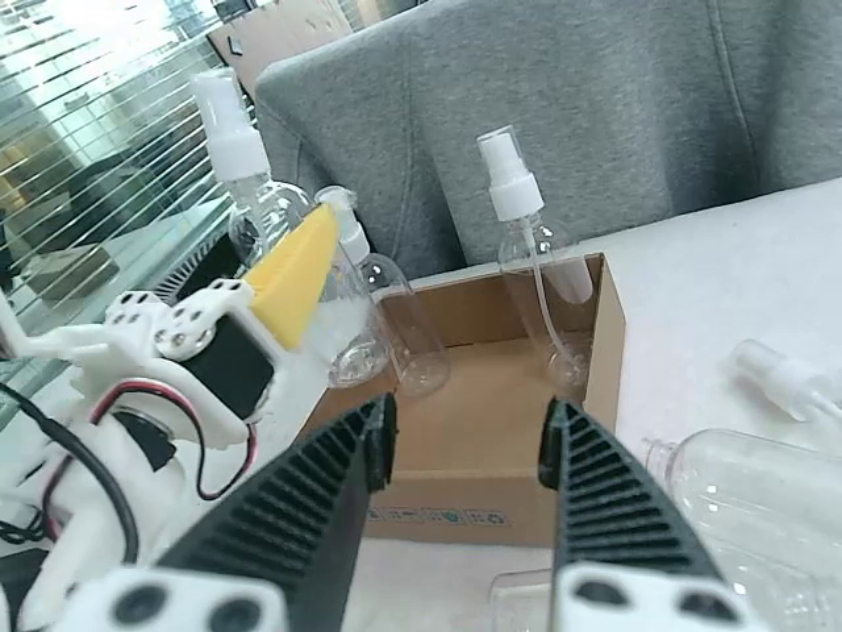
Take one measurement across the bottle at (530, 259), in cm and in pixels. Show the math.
Real span ≈ 4.0 cm
Opposite edges: (503, 273), (569, 242)
Span in the image = √((569 − 503)² + (273 − 242)²) = 73 px
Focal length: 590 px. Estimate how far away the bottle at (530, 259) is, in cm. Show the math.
Distance = focal length × real span / span in the image = 590 × 4.0 / 73 = 32.3 cm
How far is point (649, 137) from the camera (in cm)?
45.2
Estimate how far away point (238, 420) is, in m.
0.209
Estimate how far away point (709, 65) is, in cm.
43.3
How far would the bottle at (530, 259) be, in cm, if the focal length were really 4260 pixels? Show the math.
Distance = focal length × real span / span in the image = 4260 × 4.0 / 73 = 233.4 cm
